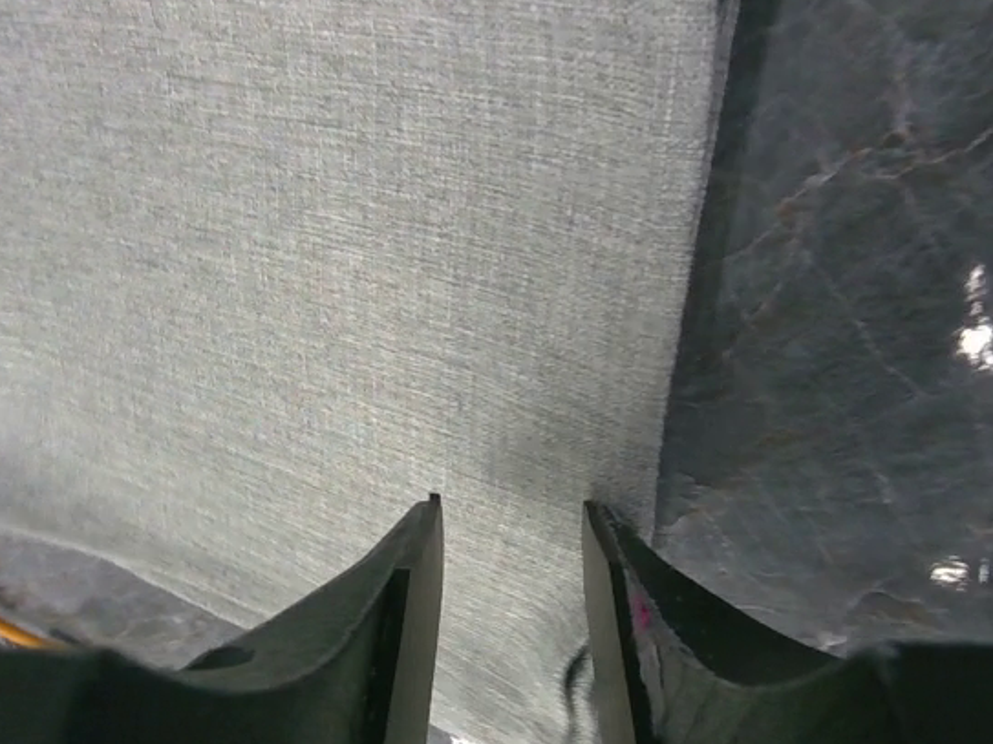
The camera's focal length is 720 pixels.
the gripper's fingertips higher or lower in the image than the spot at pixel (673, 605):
higher
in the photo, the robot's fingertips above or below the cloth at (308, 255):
below
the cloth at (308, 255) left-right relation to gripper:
left
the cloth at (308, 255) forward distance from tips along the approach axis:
5.2 centimeters
